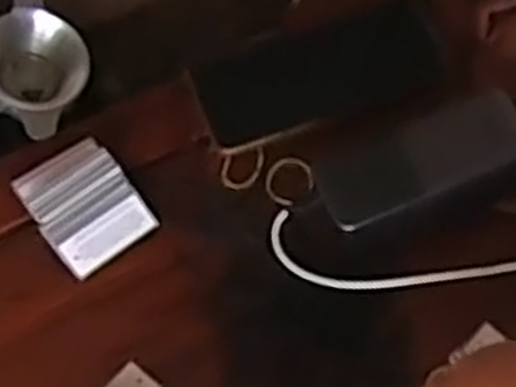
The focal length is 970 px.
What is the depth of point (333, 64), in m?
0.655
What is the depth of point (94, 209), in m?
0.601
